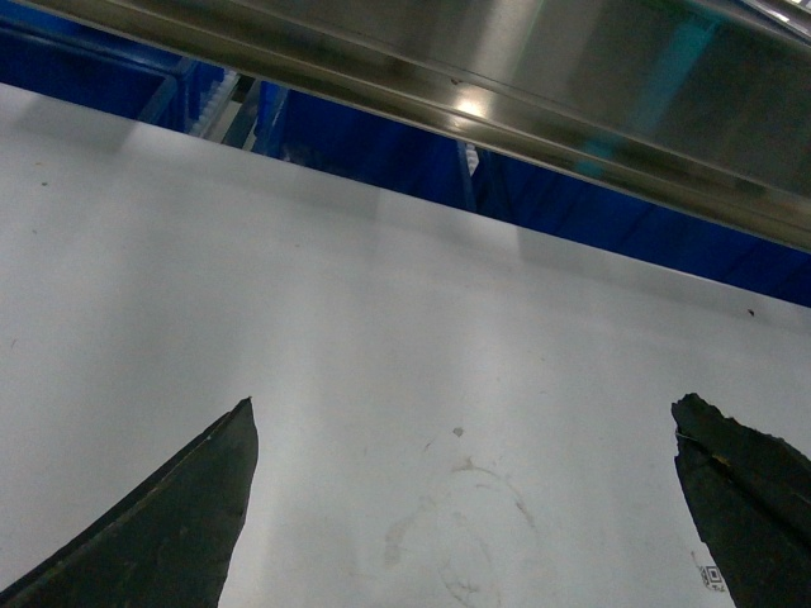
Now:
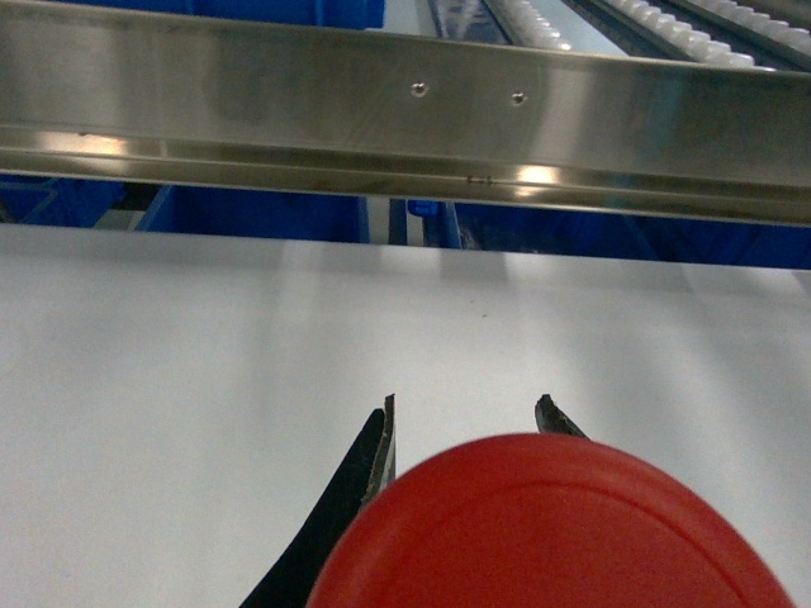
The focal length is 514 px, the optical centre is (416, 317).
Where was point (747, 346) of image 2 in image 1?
[398, 286]
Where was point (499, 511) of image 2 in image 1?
on the gripper
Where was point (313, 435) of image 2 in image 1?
out of view
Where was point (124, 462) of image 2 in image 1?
out of view
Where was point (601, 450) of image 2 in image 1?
on the gripper
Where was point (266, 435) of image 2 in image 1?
out of view
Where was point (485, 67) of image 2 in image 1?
out of view
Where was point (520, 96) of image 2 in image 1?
out of view
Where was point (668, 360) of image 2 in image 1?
[277, 279]
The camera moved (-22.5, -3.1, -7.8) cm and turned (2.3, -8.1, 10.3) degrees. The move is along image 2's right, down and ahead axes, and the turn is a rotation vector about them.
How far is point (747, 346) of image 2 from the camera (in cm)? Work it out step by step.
In image 1: (398, 286)
Lens distortion: small
Without the rotation = (398, 286) rotated by (-2.3, 8.1, -10.3) degrees = (467, 304)
Shift in x = 467 − 747 = -280 px
Pixels from centre = 467 − 416 = 51 px
Depth = (focal length × move right − pixels from centre × move ahead) ÷ shift = (514 × (-22.5) − 51 × (-7.8)) ÷ (-280) = (-11565 − (-397.8)) ÷ (-280) = -11167.2 ÷ (-280) = 39.9 cm
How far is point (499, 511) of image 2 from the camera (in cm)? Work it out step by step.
In image 1: it moves with the camera, so can't triangulate
Depth by eye ≈ 6.4 cm
